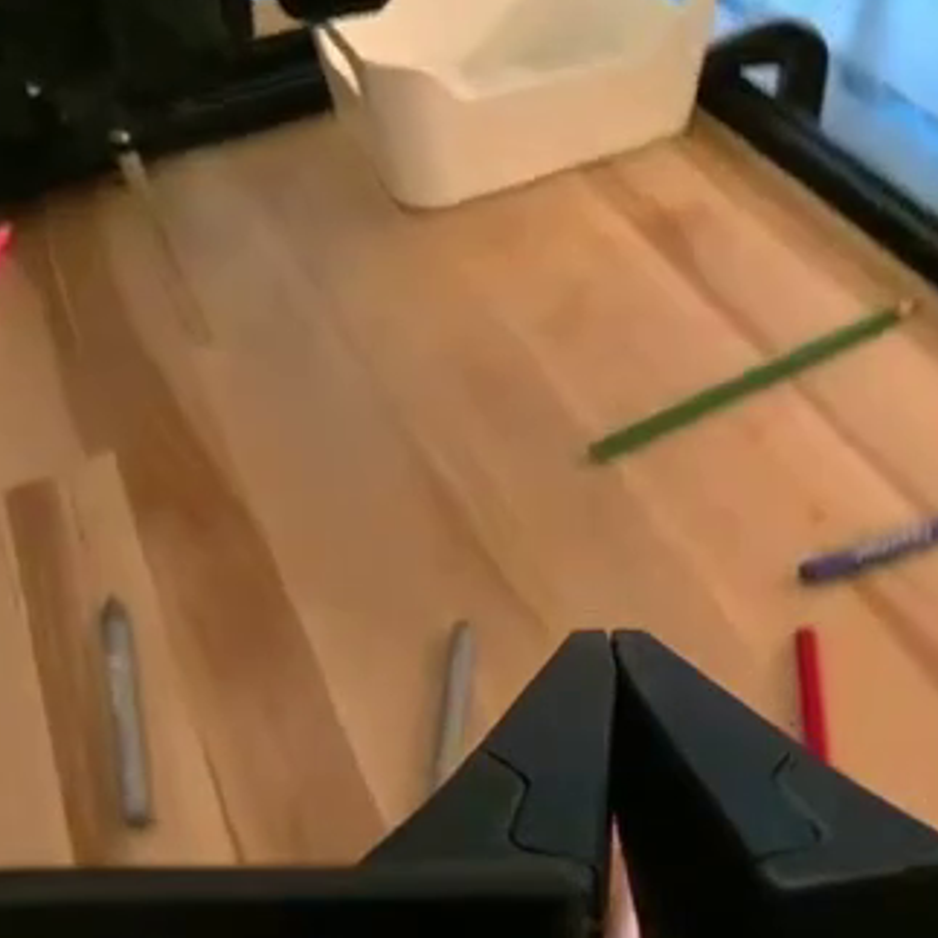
Q: how far are the fingertips from the red pencil at [805, 634]?
=> 22.5 cm
I need to line up with the green pencil at [817, 349]. How far sideways?
=> 11.3 cm right
how far away is the green pencil at [817, 349] from the camera in this shot
=> 40.5 cm
